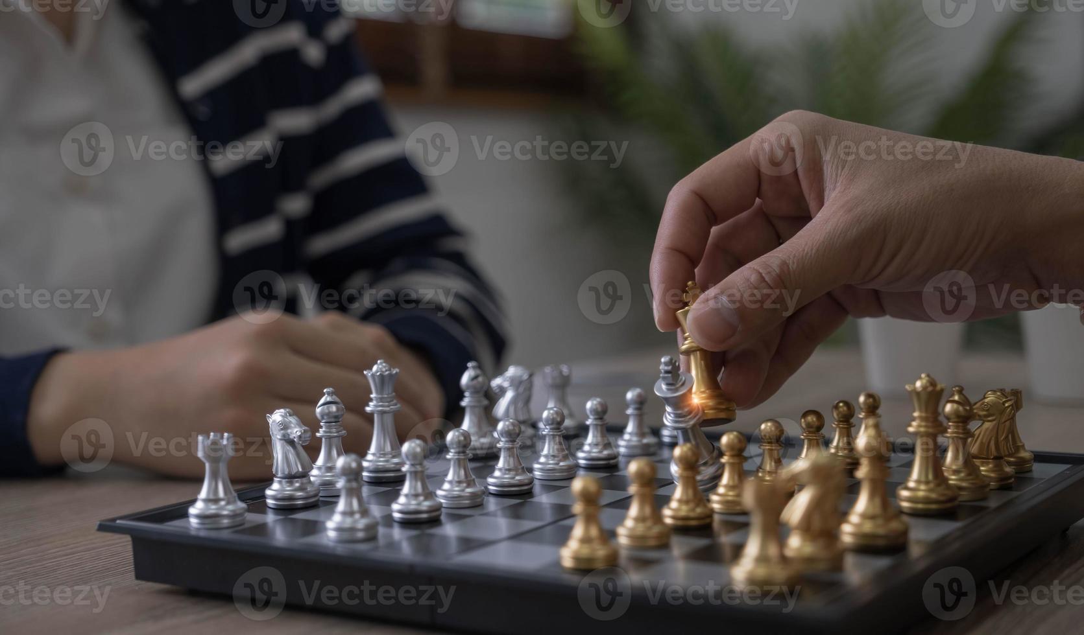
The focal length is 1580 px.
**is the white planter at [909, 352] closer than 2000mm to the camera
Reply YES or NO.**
YES

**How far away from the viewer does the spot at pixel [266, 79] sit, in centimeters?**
131.2cm

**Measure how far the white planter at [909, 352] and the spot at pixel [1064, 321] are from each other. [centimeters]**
11.7cm

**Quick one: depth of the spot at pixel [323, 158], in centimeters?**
135.7cm

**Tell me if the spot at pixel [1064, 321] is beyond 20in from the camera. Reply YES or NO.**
YES

